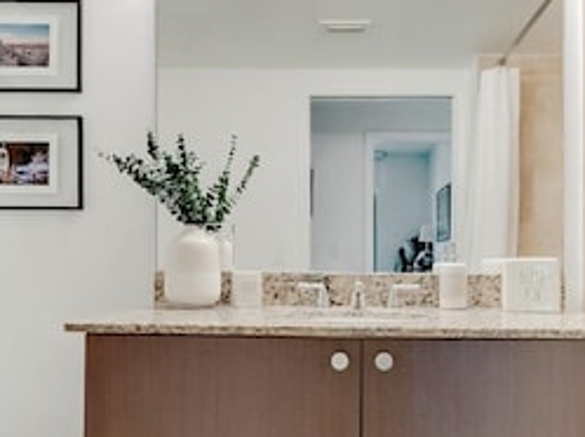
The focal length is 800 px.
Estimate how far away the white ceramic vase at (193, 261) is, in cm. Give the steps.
Opposite edges: (193, 226), (193, 307)
Actual size ≈ 23.2 cm
Apparent size = 307 − 226 = 81 px
Depth = focal length × actual size / apparent size = 800 × 23.2 / 81 = 229.1 cm
